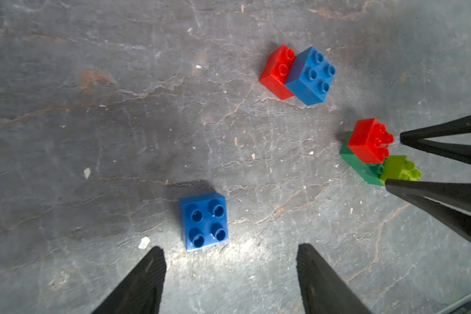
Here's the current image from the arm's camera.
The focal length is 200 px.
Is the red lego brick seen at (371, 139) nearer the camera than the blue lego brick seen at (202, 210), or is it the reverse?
blue lego brick
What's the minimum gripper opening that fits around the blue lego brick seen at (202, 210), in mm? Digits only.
33
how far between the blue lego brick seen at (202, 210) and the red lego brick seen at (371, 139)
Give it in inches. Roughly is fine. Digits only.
7
